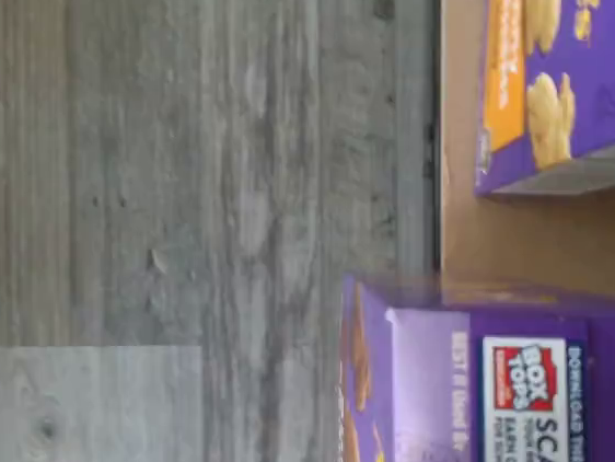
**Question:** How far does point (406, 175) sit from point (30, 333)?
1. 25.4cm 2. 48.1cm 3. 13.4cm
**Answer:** 1.

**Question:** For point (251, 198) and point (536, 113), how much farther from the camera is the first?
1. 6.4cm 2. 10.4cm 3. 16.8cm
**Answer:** 3.

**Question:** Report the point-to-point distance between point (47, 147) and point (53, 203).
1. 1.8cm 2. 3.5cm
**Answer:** 2.

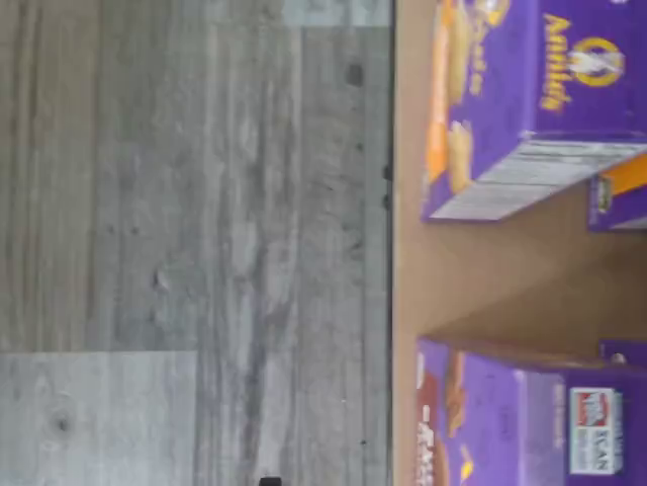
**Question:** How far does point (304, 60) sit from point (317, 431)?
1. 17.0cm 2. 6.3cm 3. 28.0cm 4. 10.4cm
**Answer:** 3.

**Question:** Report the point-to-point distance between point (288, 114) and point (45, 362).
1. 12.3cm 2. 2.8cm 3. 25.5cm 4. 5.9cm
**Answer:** 3.

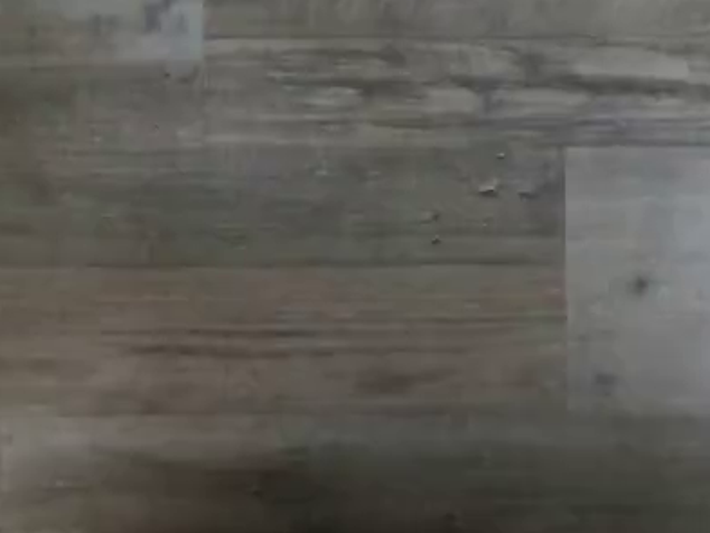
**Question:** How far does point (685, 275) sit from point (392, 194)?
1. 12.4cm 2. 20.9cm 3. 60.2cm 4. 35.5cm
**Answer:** 2.

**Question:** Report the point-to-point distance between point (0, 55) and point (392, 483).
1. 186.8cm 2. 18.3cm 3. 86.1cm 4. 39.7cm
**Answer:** 4.

